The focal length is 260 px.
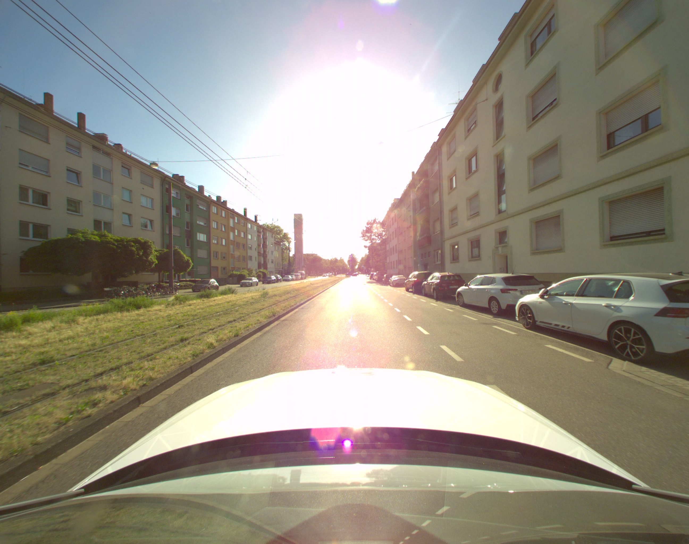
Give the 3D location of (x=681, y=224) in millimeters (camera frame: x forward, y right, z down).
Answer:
(7032, 9069, -1250)

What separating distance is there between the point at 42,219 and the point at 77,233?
8.50 ft

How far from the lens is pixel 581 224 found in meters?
10.1

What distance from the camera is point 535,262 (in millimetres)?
12654

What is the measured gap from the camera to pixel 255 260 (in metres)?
69.8

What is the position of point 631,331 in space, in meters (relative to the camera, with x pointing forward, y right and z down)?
(4.26, 4.68, 0.99)

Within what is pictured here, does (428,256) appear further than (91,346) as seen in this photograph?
Yes

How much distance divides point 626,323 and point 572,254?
25.6 ft

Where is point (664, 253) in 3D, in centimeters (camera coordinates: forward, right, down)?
(744, 908, -48)

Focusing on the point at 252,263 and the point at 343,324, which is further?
the point at 252,263

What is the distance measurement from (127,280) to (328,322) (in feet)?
107

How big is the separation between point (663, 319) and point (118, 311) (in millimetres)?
15086

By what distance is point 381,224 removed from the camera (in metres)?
72.7

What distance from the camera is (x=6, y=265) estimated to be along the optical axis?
1934 cm

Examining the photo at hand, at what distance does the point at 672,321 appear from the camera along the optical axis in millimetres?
3831

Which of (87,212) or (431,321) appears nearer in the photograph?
(431,321)

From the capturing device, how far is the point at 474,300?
10580 mm

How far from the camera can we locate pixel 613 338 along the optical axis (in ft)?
15.1

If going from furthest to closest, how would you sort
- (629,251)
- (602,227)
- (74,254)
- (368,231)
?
(368,231) → (74,254) → (602,227) → (629,251)

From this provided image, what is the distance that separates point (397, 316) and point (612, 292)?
19.3 feet

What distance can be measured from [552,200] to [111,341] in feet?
53.5

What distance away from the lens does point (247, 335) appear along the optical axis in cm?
651

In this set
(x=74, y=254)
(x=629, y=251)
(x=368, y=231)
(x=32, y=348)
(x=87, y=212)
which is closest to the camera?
(x=32, y=348)
